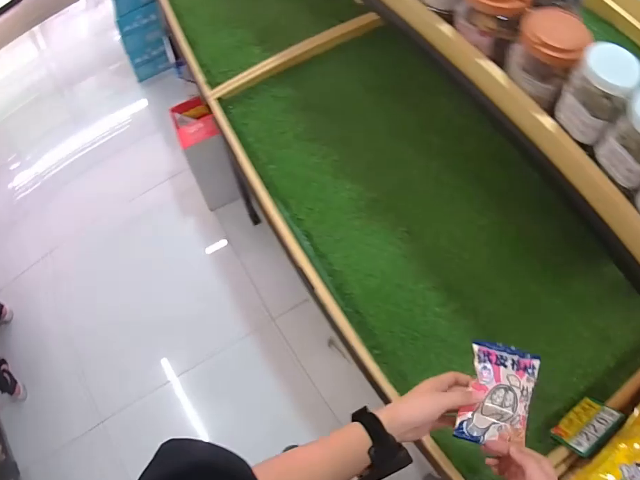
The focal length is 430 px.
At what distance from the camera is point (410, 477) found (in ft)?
3.839

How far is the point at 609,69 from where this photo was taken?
0.360m

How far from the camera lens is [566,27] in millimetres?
428

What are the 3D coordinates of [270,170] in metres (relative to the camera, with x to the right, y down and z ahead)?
(-0.124, -0.167, 1.031)

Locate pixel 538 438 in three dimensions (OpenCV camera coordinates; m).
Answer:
(0.420, 0.408, 0.710)

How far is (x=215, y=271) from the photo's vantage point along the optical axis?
1.597 m

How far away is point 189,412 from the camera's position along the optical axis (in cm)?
127.8

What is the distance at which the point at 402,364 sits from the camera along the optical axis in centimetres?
78.1

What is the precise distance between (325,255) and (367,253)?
90 mm

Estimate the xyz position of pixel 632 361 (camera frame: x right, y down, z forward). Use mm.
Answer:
(641, 265, 691)

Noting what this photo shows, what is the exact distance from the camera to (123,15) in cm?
176.4

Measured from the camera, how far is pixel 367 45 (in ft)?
3.485

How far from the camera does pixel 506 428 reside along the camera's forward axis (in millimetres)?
449

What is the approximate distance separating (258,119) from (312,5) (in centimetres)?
55.2
